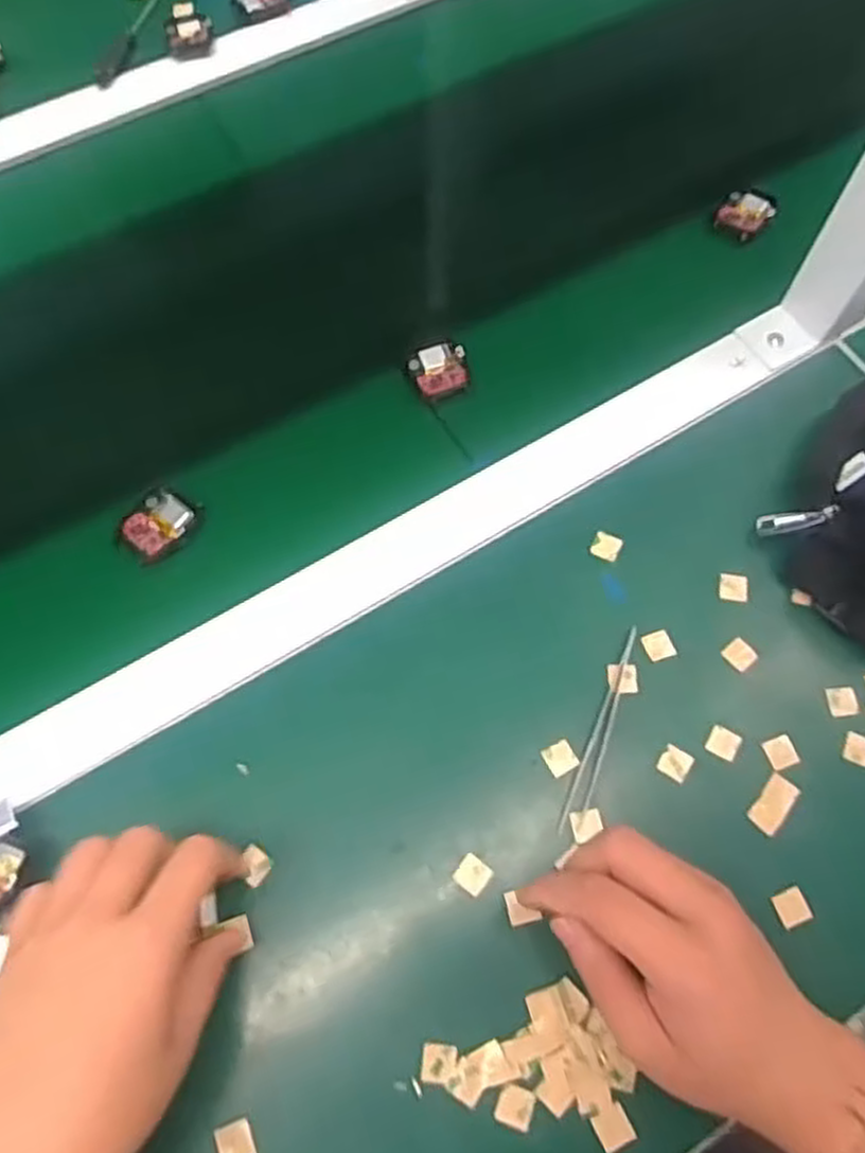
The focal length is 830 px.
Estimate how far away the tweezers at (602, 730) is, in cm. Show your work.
Edges: (633, 625), (561, 835)
Actual size across the view: about 11.6 cm
Apparent size = sqrt((633 - 561)^2 + (835 - 625)^2) = 222 px
Depth = focal length * actual size / apparent size = 830 * 11.6 / 222 = 43.4 cm
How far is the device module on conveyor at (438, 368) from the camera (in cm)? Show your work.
Edges: (410, 380), (467, 362)
Actual size across the view: about 3.9 cm
Apparent size = sqrt((467 - 410)^2 + (380 - 362)^2) = 60 px
Depth = focal length * actual size / apparent size = 830 * 3.9 / 60 = 54.0 cm
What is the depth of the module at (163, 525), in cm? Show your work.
Edges: (182, 496), (132, 553)
Actual size across the view: about 4.4 cm
Apparent size = sqrt((182 - 132)^2 + (553 - 496)^2) = 76 px
Depth = focal length * actual size / apparent size = 830 * 4.4 / 76 = 48.1 cm
